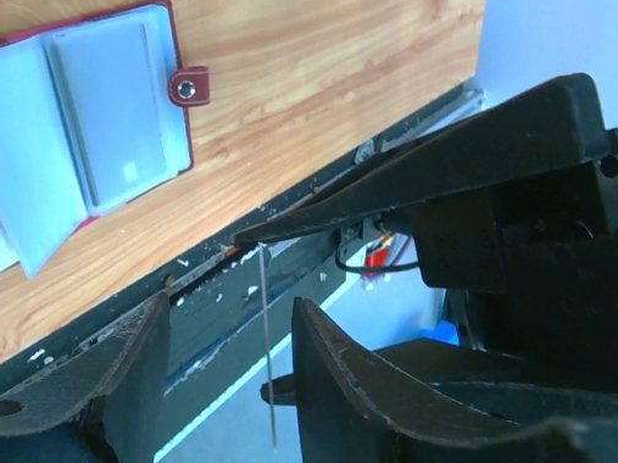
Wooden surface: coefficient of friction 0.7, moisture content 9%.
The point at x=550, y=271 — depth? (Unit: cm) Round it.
17 cm

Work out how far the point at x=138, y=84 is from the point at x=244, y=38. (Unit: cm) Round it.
10 cm

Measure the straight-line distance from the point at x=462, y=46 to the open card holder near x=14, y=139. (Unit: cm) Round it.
60 cm

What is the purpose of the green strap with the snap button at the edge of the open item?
The strap is reddish-brown, not green; it appears to be a fastening strap.

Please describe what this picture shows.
The picture shows black gripper parts near the edge of a wooden surface, on which lies an open item with light blue pages and a reddish-brown snap strap, with a blue-tinted area below containing blurred red and blue objects.

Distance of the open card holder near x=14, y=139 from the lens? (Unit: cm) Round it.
22 cm

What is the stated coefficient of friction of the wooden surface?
0.7

